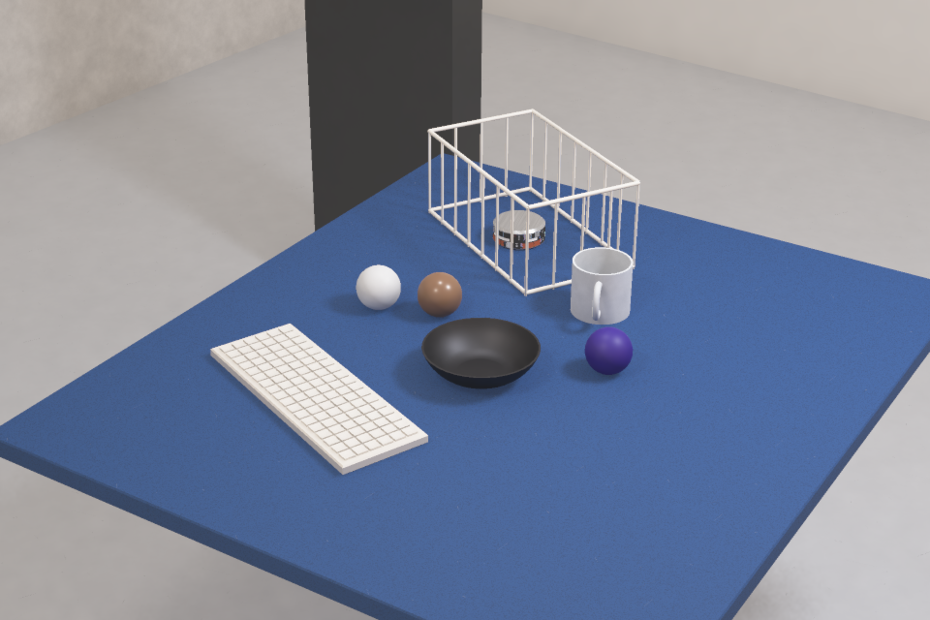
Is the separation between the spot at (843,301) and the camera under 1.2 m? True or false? False
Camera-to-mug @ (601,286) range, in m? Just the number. 2.30
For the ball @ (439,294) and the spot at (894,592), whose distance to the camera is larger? spot at (894,592)
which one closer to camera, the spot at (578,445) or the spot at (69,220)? spot at (578,445)
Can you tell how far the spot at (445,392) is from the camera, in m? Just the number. 2.18
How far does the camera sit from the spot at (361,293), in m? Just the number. 2.35
